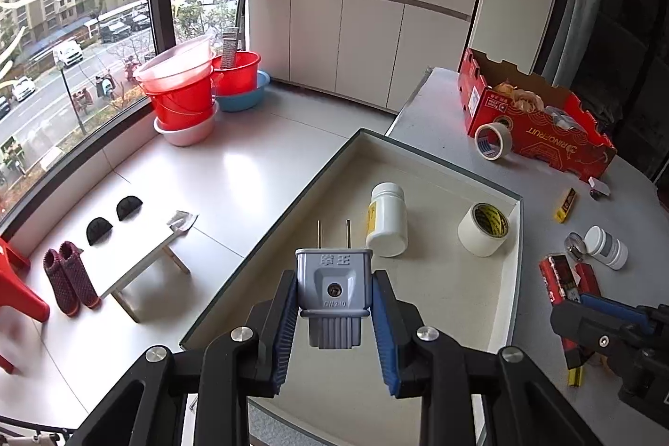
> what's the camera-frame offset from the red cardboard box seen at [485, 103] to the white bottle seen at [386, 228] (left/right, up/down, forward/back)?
Left 18.3 centimeters, down 17.1 centimeters, back 13.8 centimeters
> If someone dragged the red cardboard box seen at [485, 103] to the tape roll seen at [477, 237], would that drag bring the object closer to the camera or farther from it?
Closer
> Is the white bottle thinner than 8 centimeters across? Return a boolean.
True
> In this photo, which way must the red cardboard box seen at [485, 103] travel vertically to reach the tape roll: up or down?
Down
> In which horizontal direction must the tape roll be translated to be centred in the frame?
Left
